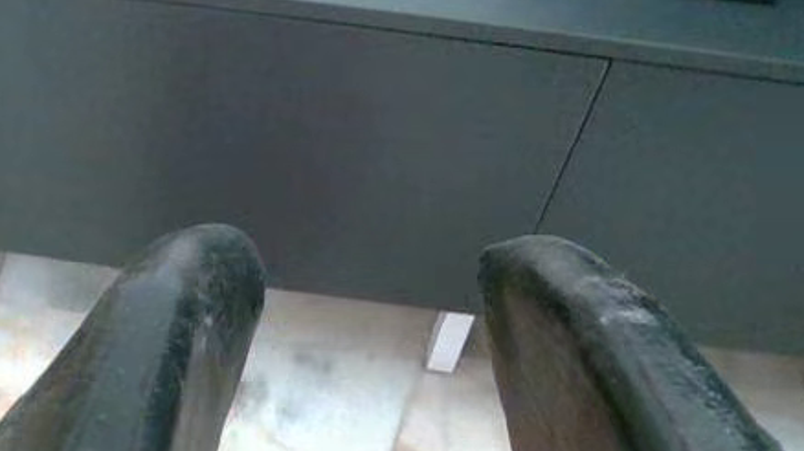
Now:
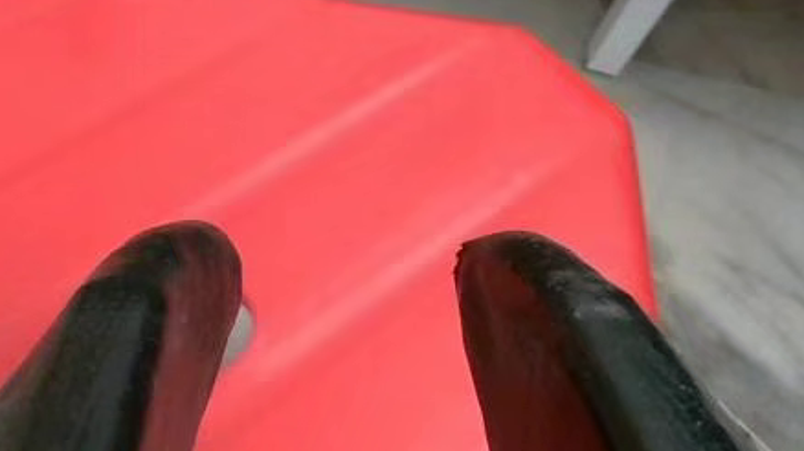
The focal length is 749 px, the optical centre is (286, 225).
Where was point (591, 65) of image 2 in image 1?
[429, 366]
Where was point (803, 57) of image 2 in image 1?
hidden
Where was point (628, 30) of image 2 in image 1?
[444, 340]
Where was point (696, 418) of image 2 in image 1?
on the gripper
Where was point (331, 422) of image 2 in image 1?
out of view
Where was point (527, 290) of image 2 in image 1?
on the gripper
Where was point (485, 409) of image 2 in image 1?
on the gripper
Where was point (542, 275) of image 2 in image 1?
on the gripper
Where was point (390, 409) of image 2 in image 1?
out of view
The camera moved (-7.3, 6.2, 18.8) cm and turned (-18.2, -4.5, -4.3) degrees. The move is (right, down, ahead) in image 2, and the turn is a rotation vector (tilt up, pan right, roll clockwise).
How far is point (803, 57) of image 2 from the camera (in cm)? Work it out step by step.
Same point in image 1: hidden, so can't triangulate
Depth ~ 88.5 cm
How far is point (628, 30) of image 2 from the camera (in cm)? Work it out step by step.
Same point in image 1: (444, 340)
Lens distortion: small
With the camera's turn undone = (444, 340) rotated by (18.2, 4.5, 4.3) degrees = (507, 114)
Disparity in x = 507 - 628 = -121 px
Pixels from centre = 507 - 286 = 221 px
Depth = (focal length * move right - pixels from centre * move ahead) / disparity = (749 * (-7.3) - 221 * 18.8) / (-121) = (-5467.7 - 4154.8) / (-121) = -9622.5 / (-121) = 79.5 cm
